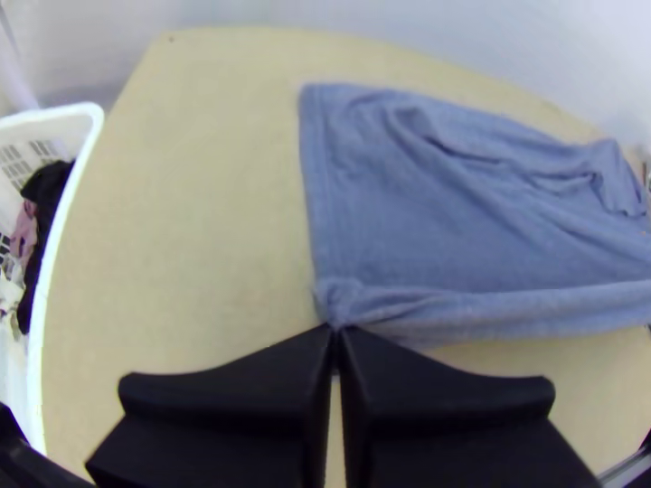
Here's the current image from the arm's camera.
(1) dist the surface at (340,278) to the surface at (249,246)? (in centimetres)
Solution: 7.0
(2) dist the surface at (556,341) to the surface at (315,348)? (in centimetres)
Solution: 27.8
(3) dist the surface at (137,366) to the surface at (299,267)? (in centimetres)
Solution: 14.0
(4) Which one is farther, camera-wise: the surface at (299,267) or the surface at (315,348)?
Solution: surface at (299,267)
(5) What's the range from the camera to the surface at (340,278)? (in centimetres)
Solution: 20.8
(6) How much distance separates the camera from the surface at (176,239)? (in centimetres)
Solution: 21.5
